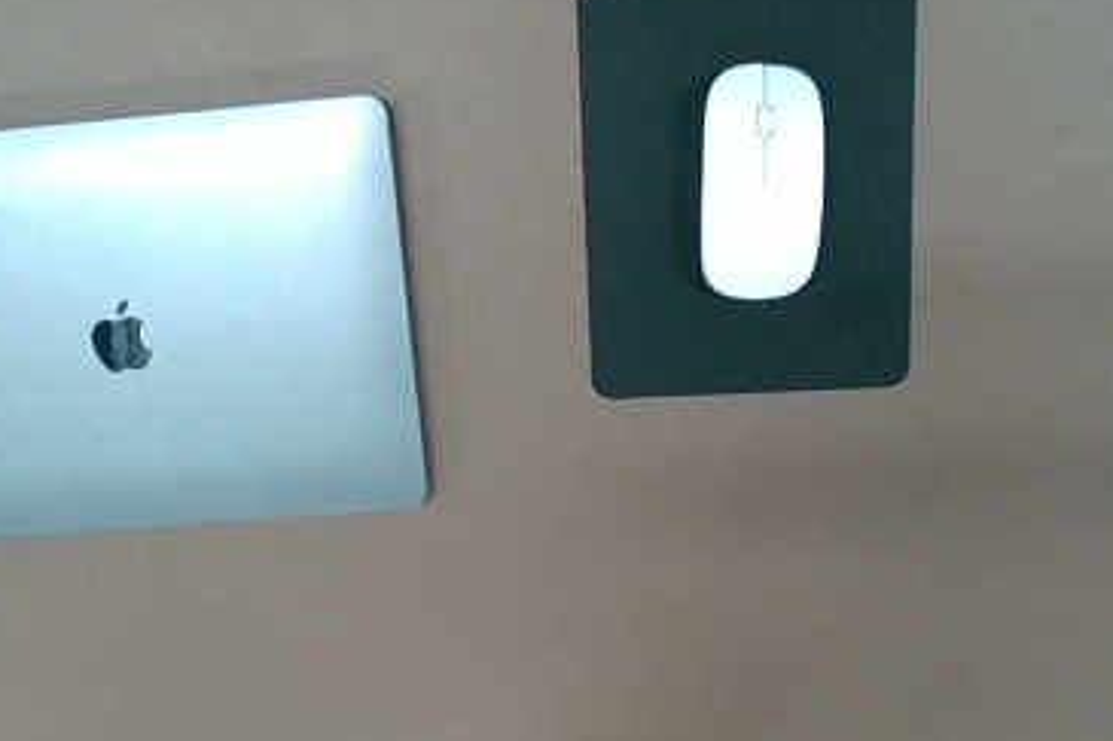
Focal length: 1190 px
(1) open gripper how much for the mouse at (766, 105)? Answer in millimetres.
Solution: Around 59 mm, I'd say.
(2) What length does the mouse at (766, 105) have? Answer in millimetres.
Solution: close to 112 mm
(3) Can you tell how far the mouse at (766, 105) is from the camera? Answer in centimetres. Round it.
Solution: 56 cm or so.
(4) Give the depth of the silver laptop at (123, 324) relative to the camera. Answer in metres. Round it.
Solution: It's roughly 0.61 m from the lens.
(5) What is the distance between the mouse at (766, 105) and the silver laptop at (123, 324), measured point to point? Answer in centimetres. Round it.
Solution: Best guess: 34 cm.
